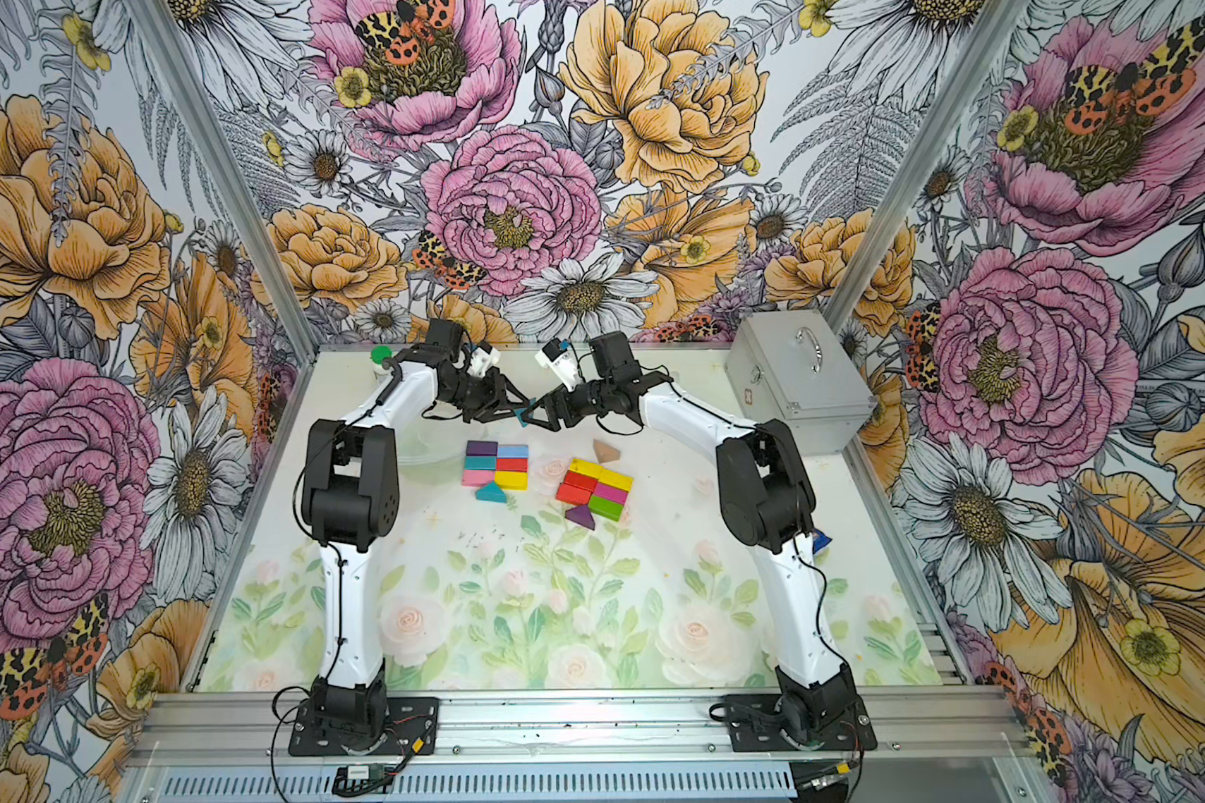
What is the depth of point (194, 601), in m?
0.872
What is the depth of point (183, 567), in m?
0.845
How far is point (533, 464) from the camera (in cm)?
104.0
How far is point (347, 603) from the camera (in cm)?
62.0
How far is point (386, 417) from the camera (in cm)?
63.3
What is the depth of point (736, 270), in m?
1.120
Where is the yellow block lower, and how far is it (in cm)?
(510, 480), 99.9 cm
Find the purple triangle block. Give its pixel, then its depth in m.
(581, 514), 0.945 m
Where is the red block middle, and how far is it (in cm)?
(565, 492), 98.9 cm
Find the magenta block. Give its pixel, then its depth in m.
(601, 490), 0.990 m
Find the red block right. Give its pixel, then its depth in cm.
(586, 483), 99.8 cm
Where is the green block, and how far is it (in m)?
(609, 509), 0.976 m
